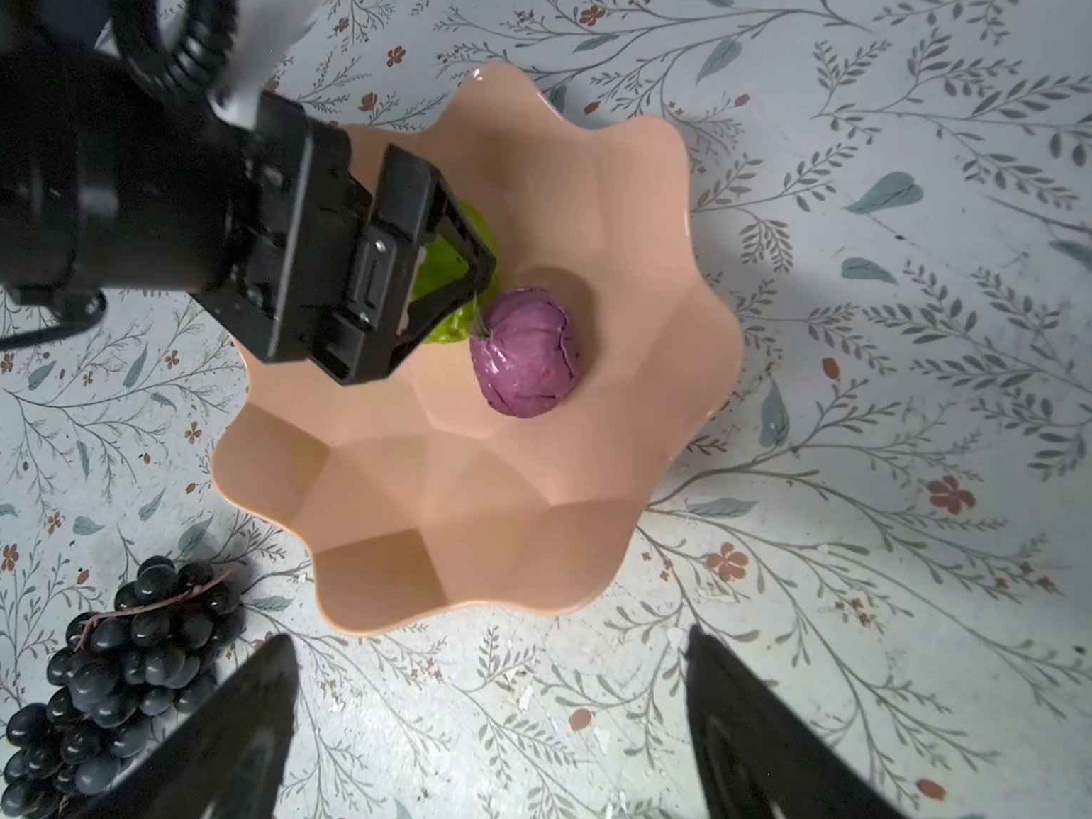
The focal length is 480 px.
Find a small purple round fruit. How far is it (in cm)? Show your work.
Position in the image: (525, 357)
Edge pixels: (504, 292), (544, 412)
Apparent span = sqrt((544 - 504)^2 + (412 - 292)^2) = 126 px
Physical span ≈ 5.4 cm
Depth = focal length * physical span / apparent span = 480 * 5.4 / 126 = 20.6 cm
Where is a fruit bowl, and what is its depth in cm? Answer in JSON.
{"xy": [444, 505], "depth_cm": 24.1}
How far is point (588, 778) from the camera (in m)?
0.210
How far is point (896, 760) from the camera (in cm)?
18.1
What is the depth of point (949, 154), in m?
0.227
